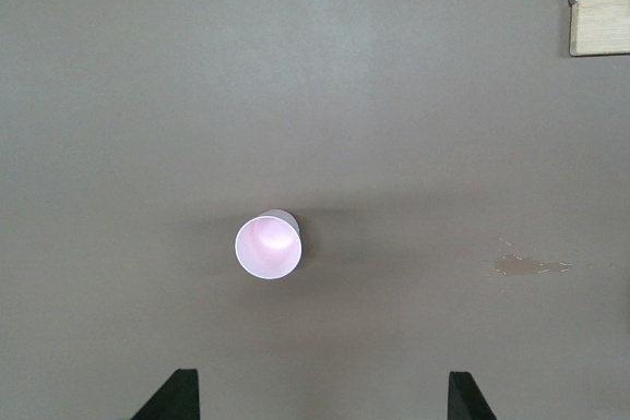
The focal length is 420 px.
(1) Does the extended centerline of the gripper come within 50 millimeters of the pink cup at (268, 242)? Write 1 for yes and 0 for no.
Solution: 0
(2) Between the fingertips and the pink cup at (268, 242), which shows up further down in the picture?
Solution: the fingertips
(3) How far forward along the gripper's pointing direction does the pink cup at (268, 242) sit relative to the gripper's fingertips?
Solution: 396 millimeters
